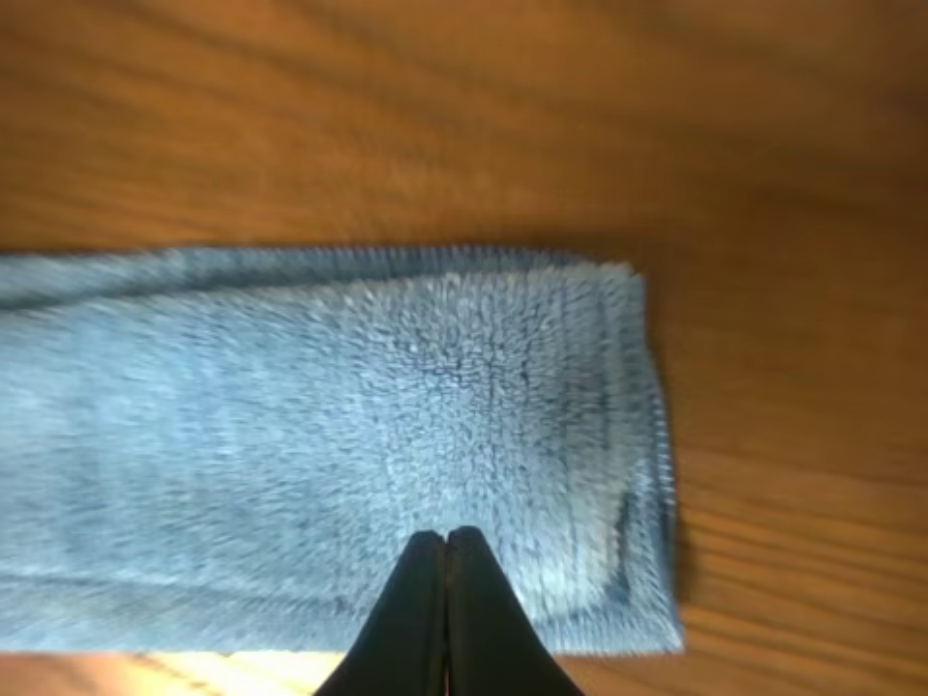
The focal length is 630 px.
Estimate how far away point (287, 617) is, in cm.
17.2
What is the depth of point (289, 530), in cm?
17.0
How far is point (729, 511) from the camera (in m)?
0.161
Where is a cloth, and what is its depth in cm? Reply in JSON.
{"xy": [153, 437], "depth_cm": 17.5}
